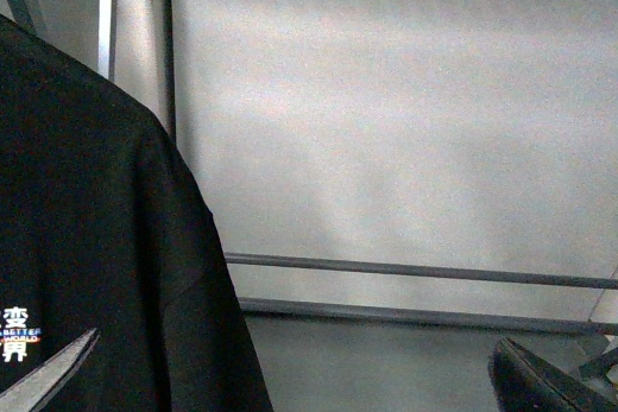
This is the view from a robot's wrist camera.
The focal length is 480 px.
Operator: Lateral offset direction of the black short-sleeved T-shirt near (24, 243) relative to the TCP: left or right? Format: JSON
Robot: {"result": "left"}
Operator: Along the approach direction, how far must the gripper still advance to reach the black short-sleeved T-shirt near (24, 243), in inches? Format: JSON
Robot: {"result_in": 8}
